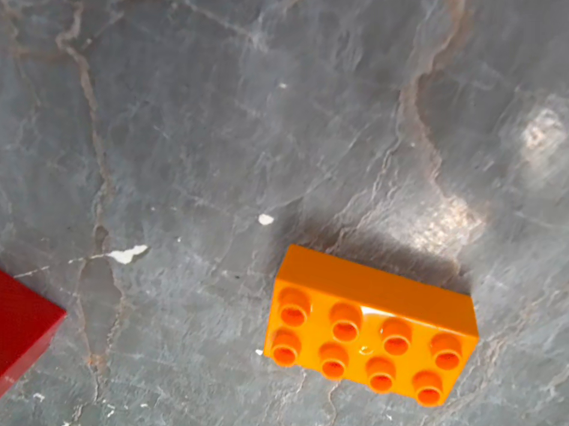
depth of the point at (125, 8)
Report lengths in inches. A rough figure will do.
5
what depth is the point at (183, 97) at
Report lengths in inches. A rough figure will do.
5
What's the camera's distance to the point at (239, 15) in inches? A rough figure will do.
4
Find the depth of the point at (355, 126). Report lengths in inches. A rough figure will do.
4
Judging from the image, how far is the point at (239, 15) from the point at (75, 384) in inches? A rough figure will do.
7
Is the point at (75, 384) more distant from the camera than 6.3 inches? (yes/no)
yes
Where along the depth axis is the point at (527, 146), counting from the camera in inches? A rough figure will do.
4
Let me check the distance from the point at (183, 97) to the point at (527, 146). Report lengths in inches. A rough figure will do.
4
